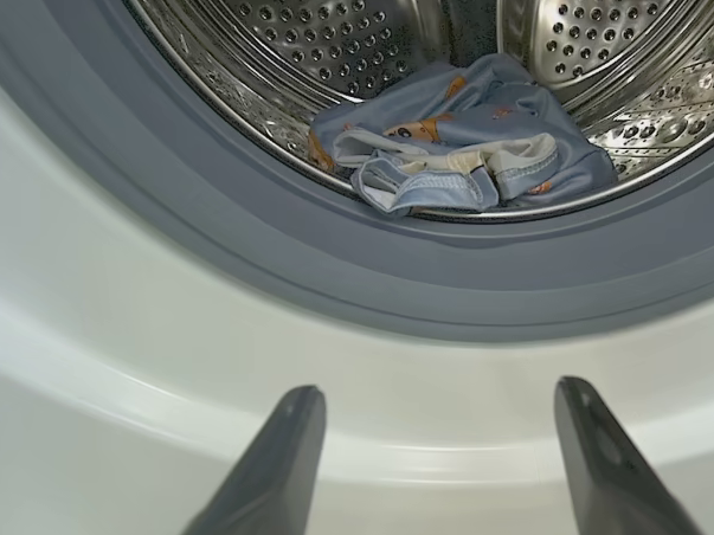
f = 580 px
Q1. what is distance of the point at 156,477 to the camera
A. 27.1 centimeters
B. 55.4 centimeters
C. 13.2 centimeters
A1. A. 27.1 centimeters

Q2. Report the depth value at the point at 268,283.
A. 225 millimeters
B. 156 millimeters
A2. A. 225 millimeters

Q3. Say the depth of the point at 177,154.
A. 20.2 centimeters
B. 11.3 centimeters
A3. A. 20.2 centimeters

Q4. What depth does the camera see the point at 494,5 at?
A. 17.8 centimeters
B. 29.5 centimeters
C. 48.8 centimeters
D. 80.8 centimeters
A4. C. 48.8 centimeters

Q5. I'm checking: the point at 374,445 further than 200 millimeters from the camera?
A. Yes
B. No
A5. A. Yes

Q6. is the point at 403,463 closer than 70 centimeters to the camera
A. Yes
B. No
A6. A. Yes

